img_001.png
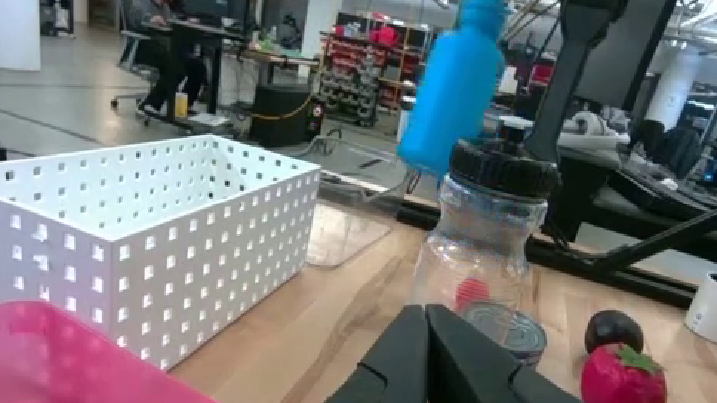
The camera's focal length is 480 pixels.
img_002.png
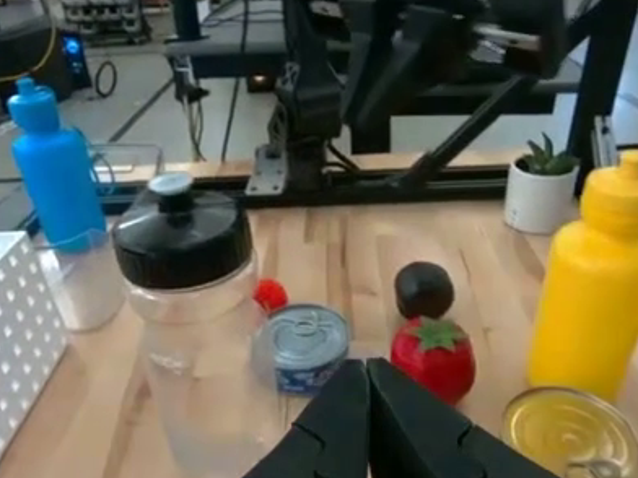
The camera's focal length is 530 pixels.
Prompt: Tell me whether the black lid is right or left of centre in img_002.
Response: left

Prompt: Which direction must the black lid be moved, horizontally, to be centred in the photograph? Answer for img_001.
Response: left

